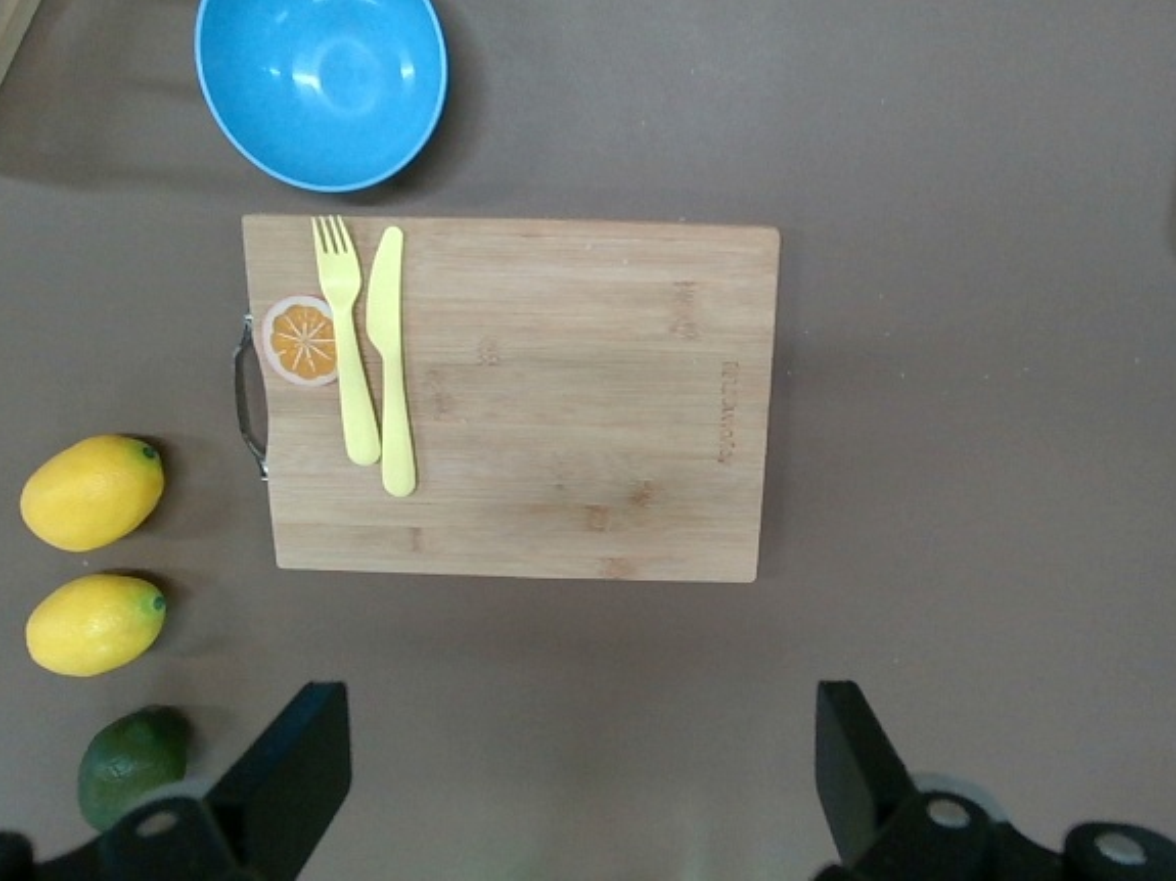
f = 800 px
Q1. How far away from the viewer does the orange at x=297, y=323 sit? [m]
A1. 0.493 meters

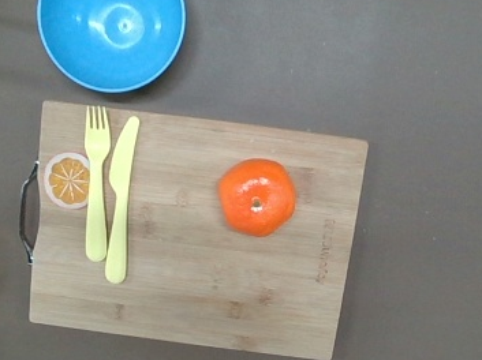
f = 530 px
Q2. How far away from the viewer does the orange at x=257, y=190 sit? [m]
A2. 0.480 meters

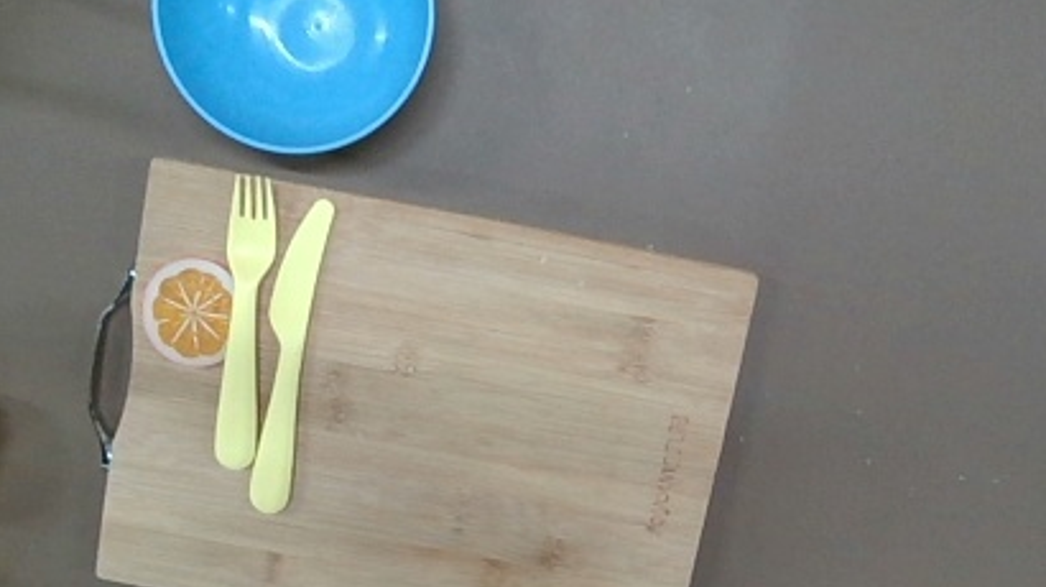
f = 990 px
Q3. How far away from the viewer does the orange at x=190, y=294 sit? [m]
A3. 0.523 meters

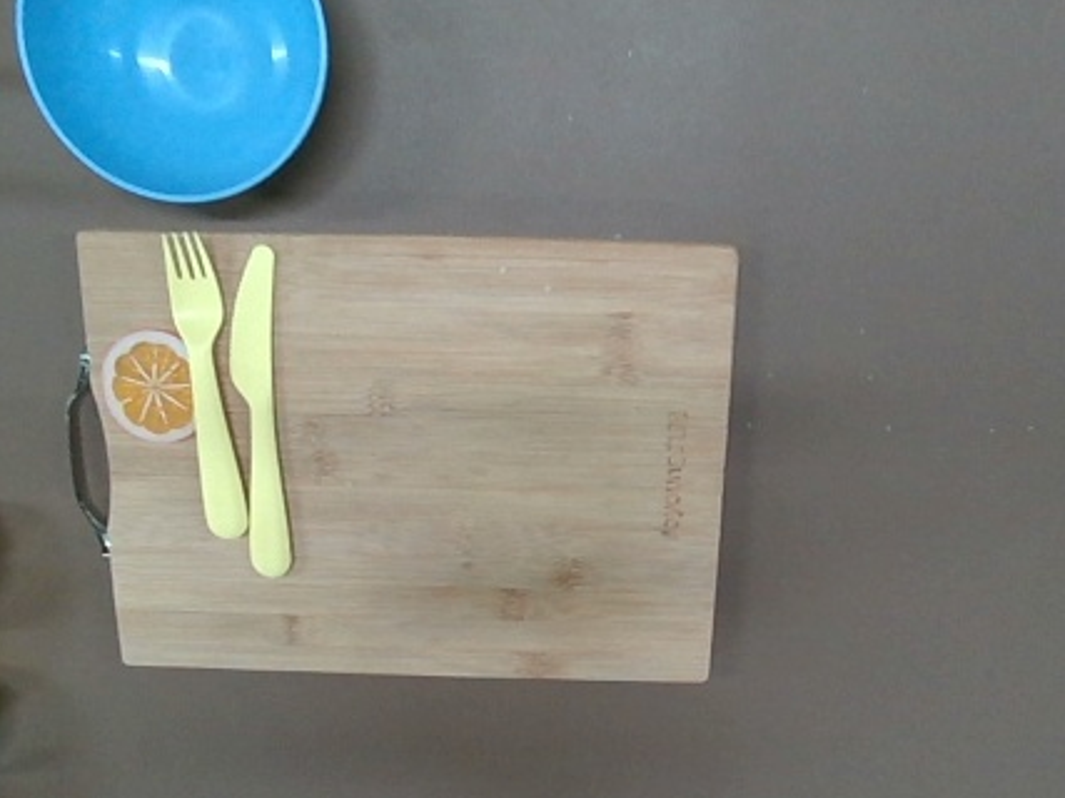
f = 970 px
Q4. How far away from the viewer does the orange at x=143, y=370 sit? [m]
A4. 0.490 meters

